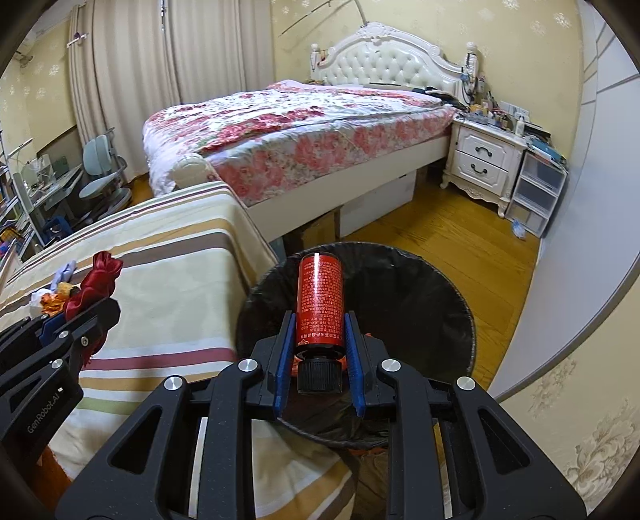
Which of the two, the spot at x=209, y=321 or the spot at x=348, y=230, is further from the camera? -> The spot at x=348, y=230, I'd say.
Which is more close to camera, the spot at x=237, y=109 or the spot at x=243, y=131? -> The spot at x=243, y=131 is nearer the lens.
the spot at x=176, y=362 vs the spot at x=122, y=205, which is further away -> Probably the spot at x=122, y=205.
Where along the depth axis is the spot at x=352, y=370, counting from the camera? -> 8 cm or so.
dist the spot at x=237, y=109 to the spot at x=352, y=370? -> About 138 cm apart.
Estimate the real-world distance between the spot at x=122, y=205 and the spot at x=243, y=131. -> Around 193 cm, point to point.
How far from the spot at x=176, y=362 is the spot at x=348, y=230? -> Best guess: 113 cm.
